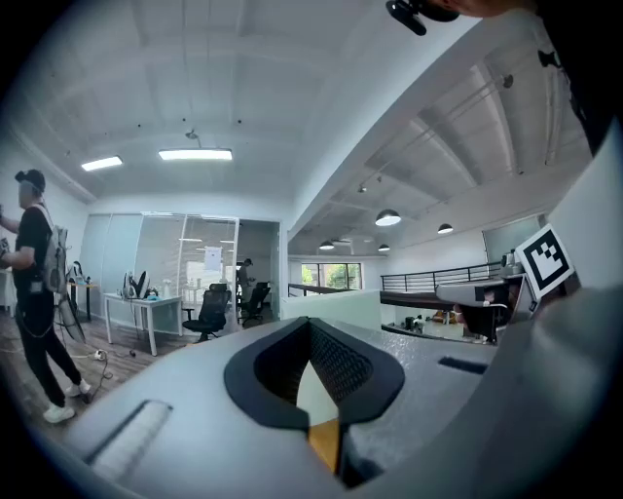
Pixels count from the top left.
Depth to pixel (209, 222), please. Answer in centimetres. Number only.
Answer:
260.6
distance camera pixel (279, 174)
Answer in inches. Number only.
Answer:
132.4
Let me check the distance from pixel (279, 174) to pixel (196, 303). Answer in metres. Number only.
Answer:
3.357
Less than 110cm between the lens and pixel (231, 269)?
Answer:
nope
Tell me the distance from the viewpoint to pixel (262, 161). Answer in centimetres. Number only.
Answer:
288.2
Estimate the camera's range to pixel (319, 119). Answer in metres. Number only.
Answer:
1.904
